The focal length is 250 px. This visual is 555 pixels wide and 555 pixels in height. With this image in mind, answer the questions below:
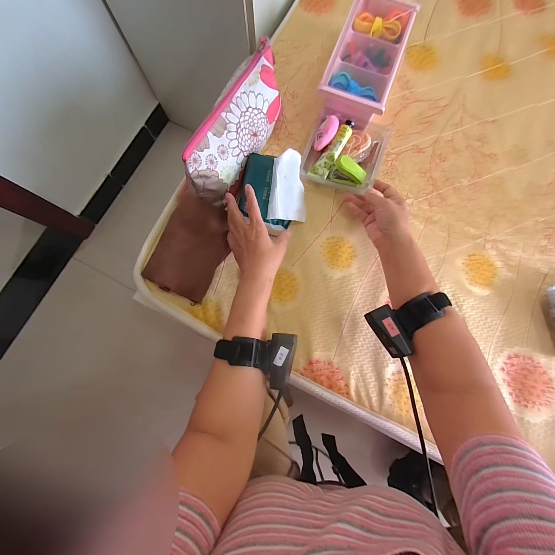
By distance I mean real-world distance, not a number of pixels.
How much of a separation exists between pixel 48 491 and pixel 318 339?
1170 mm

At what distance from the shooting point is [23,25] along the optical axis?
521 millimetres

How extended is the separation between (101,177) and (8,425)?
0.91m

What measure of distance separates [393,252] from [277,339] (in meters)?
0.21

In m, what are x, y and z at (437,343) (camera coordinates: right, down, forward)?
(0.194, 0.080, 0.299)

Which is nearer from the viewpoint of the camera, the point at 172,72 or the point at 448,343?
the point at 448,343

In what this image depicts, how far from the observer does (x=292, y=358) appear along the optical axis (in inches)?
12.73

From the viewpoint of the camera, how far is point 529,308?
43.5 cm

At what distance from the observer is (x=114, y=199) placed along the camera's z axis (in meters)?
0.88

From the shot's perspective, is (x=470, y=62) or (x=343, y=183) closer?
(x=343, y=183)

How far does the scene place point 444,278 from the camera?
1.423 ft

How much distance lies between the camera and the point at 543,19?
1.761ft

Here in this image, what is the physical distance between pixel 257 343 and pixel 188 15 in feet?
3.28

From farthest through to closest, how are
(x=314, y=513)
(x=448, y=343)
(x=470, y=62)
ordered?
(x=470, y=62) > (x=448, y=343) > (x=314, y=513)

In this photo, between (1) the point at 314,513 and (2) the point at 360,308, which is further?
(2) the point at 360,308

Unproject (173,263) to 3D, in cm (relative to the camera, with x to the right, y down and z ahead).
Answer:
(-16.0, -2.1, 37.9)

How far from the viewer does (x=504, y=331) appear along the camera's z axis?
1.400 feet

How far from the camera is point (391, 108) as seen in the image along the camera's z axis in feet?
1.62

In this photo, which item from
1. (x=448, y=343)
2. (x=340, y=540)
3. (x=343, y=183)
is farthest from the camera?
(x=343, y=183)

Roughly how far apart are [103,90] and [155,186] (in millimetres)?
322

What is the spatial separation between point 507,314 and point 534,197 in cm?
23.0

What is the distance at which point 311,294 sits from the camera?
1.375ft

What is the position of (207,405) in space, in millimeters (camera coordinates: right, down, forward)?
(-79, 147, 282)
